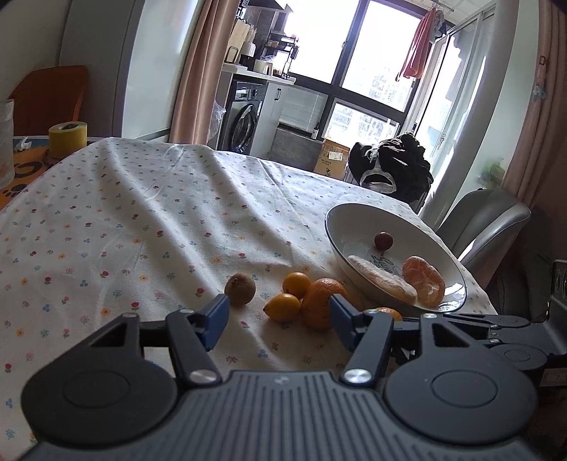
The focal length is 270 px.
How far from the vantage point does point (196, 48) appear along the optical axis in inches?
35.27

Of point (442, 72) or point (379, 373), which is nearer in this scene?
point (379, 373)

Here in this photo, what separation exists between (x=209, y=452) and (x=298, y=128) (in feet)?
9.751

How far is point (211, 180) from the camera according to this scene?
38.7 cm

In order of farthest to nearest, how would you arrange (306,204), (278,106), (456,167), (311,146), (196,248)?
(311,146), (278,106), (456,167), (306,204), (196,248)

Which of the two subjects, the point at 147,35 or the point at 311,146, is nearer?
the point at 147,35

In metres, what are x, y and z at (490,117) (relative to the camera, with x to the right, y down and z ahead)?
(1.029, -0.582, 0.880)

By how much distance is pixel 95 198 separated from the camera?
0.874 feet

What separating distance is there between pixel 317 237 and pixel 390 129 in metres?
2.675

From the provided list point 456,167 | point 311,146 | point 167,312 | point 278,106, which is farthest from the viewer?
point 311,146

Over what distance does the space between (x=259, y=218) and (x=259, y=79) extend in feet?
5.966

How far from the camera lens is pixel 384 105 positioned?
233.9 cm

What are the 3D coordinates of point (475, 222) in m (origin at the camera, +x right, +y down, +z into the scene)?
(0.902, -0.067, 0.973)

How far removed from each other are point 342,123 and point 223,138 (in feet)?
5.104

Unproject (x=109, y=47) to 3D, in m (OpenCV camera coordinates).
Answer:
(-0.619, -0.684, 0.610)

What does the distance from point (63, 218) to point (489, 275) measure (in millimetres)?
1556

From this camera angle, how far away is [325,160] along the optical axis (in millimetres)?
2418

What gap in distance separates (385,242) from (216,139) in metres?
1.469

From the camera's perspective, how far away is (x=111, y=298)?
17.4 cm

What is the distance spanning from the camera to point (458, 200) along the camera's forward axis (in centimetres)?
114.6

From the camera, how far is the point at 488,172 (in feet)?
3.370

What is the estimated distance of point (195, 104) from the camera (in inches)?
41.87

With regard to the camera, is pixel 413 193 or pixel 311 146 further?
pixel 311 146
